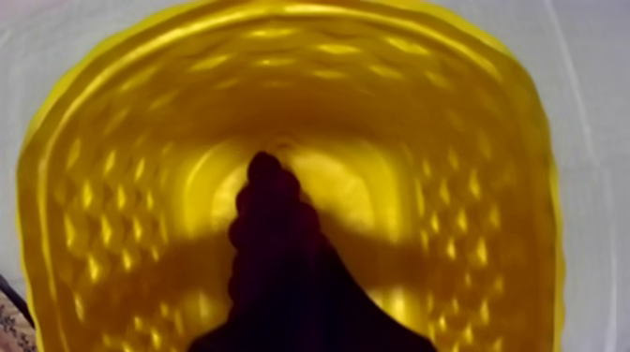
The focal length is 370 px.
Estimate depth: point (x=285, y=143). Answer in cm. 20.1 centimeters.
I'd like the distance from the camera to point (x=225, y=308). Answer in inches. 7.5 inches.
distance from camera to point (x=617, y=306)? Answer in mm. 213 millimeters.
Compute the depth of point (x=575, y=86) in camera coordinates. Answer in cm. 22.5 centimeters.
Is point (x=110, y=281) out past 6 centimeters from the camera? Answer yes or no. Yes.
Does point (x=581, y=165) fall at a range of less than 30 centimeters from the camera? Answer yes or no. Yes.
